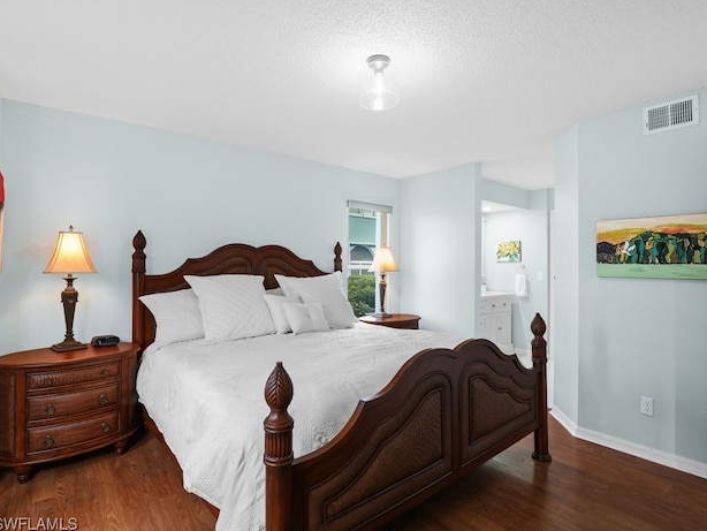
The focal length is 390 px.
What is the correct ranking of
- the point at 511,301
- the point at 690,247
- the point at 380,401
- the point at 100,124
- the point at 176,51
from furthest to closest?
1. the point at 511,301
2. the point at 100,124
3. the point at 690,247
4. the point at 176,51
5. the point at 380,401

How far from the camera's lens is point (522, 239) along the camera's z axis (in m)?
6.19

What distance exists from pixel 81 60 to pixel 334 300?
95.8 inches

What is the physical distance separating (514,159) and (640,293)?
2.03 meters

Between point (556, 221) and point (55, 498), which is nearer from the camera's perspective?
point (55, 498)

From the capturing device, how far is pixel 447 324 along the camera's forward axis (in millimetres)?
4650

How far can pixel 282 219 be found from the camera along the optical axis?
4167 mm

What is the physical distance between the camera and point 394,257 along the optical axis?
5.24 meters

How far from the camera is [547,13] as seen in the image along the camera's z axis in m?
1.80

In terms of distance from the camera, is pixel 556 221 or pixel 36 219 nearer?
pixel 36 219

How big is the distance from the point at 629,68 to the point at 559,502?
8.34ft

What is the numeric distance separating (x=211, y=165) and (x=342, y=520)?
316cm

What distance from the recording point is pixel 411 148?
3.87m

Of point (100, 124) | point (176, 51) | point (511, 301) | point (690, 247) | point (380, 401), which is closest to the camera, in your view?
point (380, 401)

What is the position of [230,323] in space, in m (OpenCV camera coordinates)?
(-0.92, 0.43, 2.96)

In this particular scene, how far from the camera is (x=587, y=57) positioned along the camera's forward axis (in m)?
2.18

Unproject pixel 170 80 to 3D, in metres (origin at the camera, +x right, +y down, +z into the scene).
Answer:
(-1.15, -1.17, 2.49)

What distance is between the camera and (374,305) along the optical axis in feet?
17.1

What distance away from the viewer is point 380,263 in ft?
15.3

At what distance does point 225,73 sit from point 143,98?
784 mm

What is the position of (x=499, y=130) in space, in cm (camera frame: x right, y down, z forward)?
(126, -116, 338)

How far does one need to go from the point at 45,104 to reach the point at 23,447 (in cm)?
232
